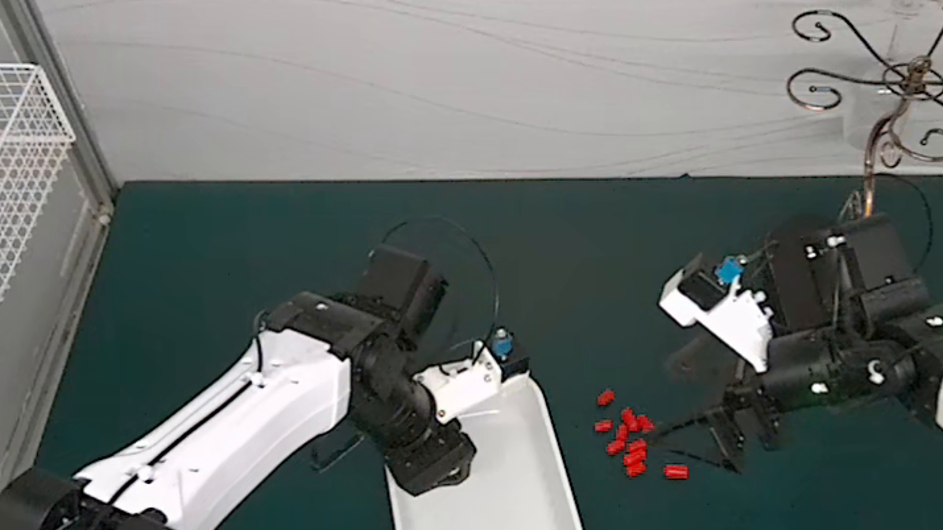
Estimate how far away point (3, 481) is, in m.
1.027
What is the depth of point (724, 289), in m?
0.707
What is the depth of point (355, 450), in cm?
77.3
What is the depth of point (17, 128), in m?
0.735
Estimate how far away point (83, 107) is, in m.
1.162
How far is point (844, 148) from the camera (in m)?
1.066
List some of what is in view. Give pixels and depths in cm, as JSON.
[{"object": "copper wire jewelry stand", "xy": [915, 90], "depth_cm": 87.9}]
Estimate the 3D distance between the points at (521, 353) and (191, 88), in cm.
60.8
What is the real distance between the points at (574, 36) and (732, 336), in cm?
54.0
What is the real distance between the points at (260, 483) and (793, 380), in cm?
38.6
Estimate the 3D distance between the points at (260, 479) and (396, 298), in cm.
19.8
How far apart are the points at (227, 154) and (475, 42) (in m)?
0.362
